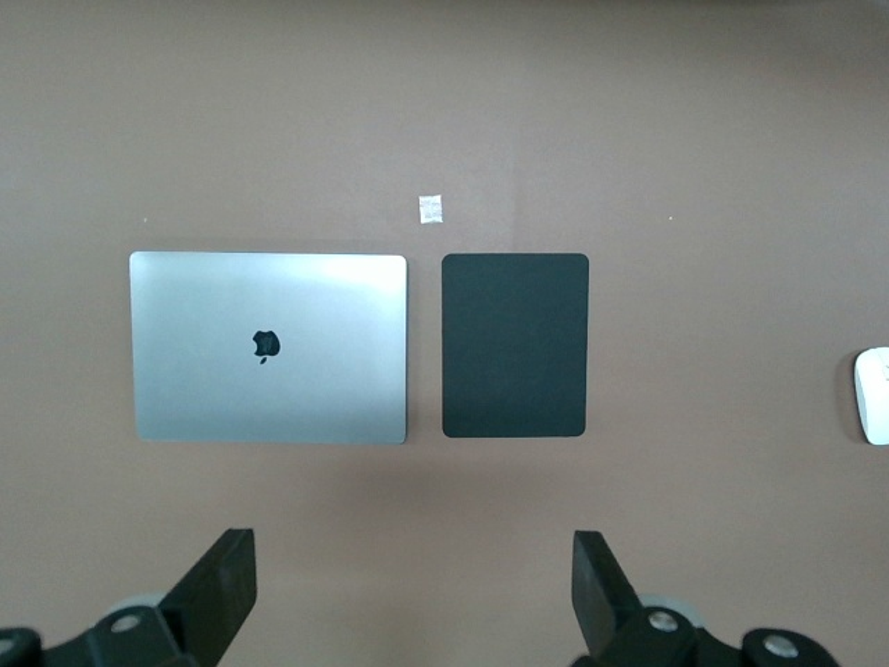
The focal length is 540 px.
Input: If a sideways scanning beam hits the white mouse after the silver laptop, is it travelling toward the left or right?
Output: right
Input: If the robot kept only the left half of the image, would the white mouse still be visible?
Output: no
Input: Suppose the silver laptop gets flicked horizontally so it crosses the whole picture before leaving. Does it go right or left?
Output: right
